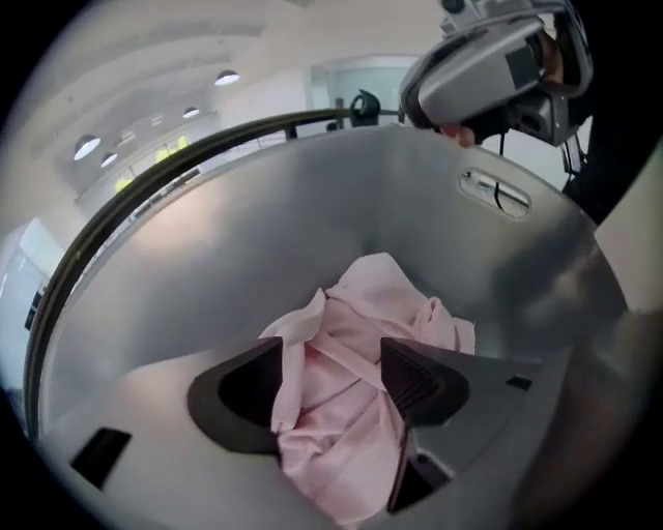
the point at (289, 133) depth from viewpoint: 62.2 centimeters
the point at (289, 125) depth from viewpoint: 59.5 centimeters
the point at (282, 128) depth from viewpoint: 58.1 centimeters
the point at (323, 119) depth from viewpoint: 71.7 centimeters
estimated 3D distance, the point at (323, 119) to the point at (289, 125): 26.1 centimeters
